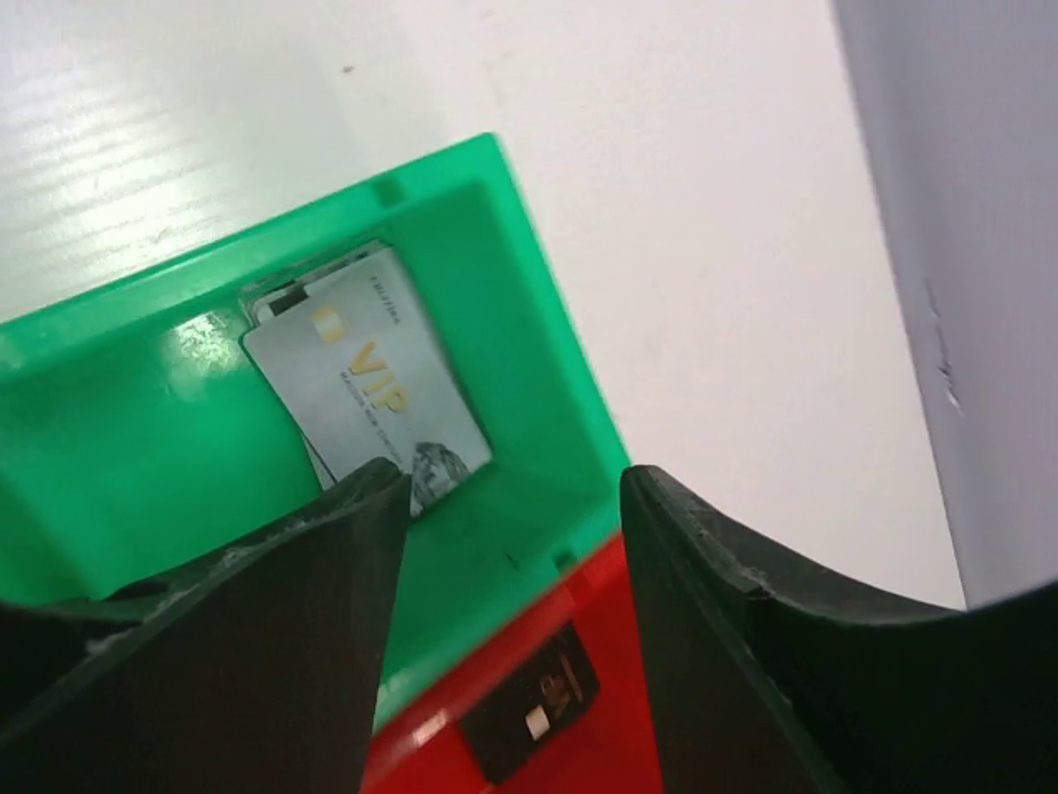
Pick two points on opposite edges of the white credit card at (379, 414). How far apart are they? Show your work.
Physical size ~ 9.0 cm
Endpoints: (309, 278), (426, 506)
Apparent size = sqrt((426 - 309)**2 + (506 - 278)**2) = 256 px
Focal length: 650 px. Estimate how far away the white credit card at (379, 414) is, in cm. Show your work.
Distance = focal length * physical size / apparent size = 650 * 9.0 / 256 = 22.9 cm
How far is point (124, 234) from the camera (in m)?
0.194
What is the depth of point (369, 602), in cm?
11.3
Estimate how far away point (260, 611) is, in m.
0.068
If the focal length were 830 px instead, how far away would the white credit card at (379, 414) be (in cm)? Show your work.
Distance = focal length * physical size / apparent size = 830 * 9.0 / 256 = 29.2 cm
